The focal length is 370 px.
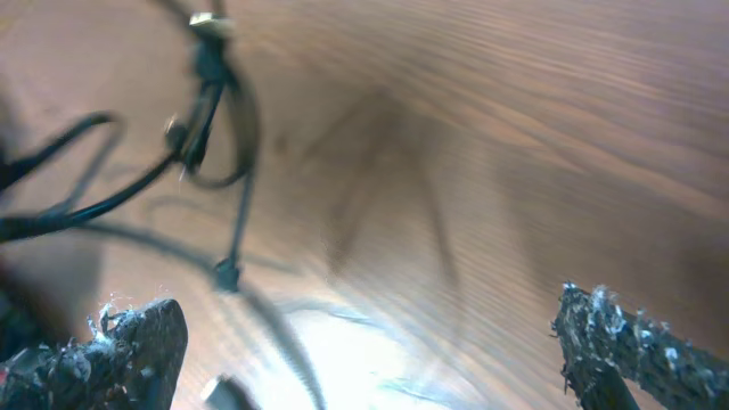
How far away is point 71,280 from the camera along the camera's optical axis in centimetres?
41.1

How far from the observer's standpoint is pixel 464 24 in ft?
1.182

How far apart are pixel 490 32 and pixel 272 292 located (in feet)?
1.031

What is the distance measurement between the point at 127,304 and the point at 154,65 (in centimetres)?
31.4

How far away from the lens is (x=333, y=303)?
30.8 centimetres

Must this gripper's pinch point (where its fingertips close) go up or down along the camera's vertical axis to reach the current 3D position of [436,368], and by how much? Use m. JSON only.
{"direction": "down", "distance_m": 0.086}

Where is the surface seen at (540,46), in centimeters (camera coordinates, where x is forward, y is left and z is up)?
(32.8, -16.0, 14.0)

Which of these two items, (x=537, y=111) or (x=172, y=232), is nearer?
(x=537, y=111)

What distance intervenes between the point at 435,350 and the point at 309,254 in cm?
13.2

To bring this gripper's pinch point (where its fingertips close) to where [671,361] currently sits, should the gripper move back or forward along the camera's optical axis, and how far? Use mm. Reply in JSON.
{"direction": "back", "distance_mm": 31}

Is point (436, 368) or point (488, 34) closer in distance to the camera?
point (436, 368)

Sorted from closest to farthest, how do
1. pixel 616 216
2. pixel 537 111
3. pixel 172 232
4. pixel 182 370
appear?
pixel 616 216 < pixel 537 111 < pixel 182 370 < pixel 172 232

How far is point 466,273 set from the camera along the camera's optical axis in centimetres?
28.3

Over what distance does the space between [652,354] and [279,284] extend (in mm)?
294

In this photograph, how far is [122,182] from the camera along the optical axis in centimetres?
43.6

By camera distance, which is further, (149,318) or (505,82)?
(505,82)

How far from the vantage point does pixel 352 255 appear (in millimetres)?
317

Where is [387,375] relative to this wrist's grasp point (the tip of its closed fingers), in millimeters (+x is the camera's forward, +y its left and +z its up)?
(182, -20, -95)

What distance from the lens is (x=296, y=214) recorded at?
0.347 m

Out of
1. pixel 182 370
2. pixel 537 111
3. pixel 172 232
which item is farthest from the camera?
pixel 172 232

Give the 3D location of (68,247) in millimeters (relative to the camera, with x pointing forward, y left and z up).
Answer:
(429, 343, -52)

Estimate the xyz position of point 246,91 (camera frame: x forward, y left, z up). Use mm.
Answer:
(422, 131, 127)

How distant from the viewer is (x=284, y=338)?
1.022 feet

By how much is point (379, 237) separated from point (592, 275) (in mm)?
159

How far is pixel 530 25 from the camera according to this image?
0.337m

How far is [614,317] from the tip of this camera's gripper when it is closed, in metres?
0.058

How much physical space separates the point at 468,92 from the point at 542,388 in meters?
0.242
